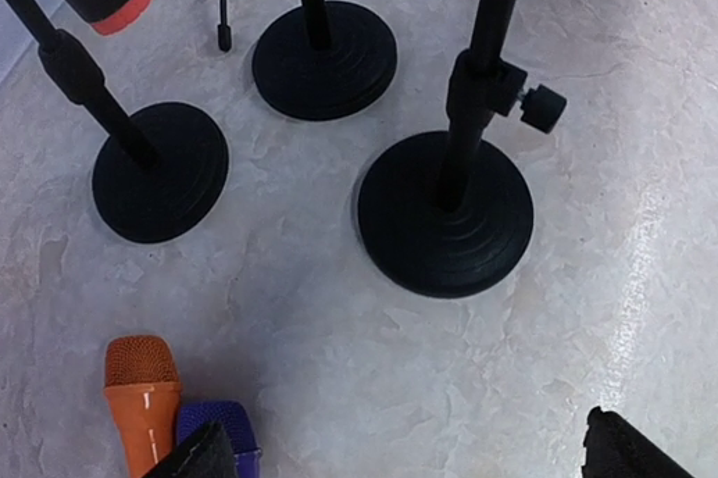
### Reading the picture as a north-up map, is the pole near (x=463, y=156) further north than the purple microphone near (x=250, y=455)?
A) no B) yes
B

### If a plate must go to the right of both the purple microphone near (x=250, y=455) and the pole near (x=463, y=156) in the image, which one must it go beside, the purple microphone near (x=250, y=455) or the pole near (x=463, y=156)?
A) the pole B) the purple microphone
A

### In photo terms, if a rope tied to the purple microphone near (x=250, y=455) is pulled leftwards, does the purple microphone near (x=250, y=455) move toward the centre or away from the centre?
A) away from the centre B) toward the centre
A

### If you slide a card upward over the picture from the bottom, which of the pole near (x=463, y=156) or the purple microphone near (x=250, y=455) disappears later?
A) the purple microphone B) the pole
B

